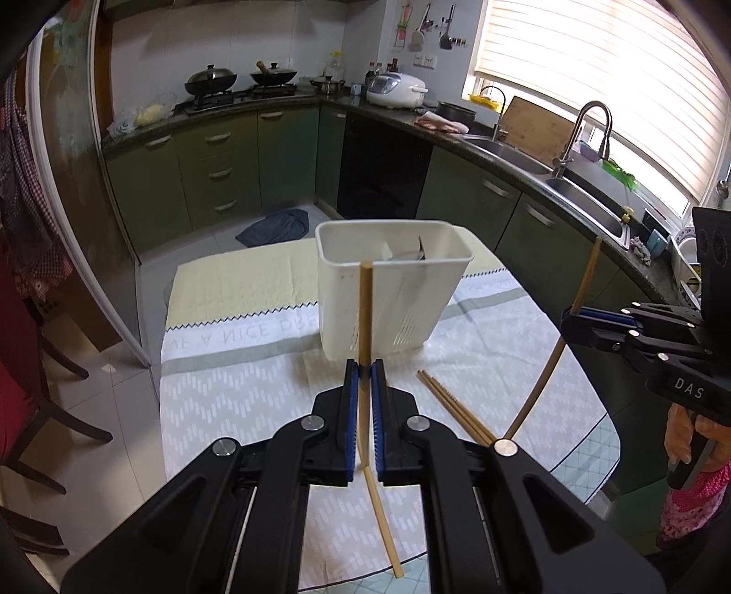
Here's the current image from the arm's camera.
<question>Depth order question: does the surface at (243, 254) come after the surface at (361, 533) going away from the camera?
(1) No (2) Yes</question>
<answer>2</answer>
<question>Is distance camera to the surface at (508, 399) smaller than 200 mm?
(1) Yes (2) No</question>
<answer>2</answer>
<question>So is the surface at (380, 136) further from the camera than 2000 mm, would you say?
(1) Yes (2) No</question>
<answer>2</answer>
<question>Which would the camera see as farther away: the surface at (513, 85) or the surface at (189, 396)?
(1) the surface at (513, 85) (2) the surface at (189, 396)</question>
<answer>1</answer>
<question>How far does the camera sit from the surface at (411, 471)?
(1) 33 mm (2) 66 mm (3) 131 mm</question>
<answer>2</answer>
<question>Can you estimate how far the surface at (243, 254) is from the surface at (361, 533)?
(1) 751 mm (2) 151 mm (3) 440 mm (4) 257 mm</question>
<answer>3</answer>
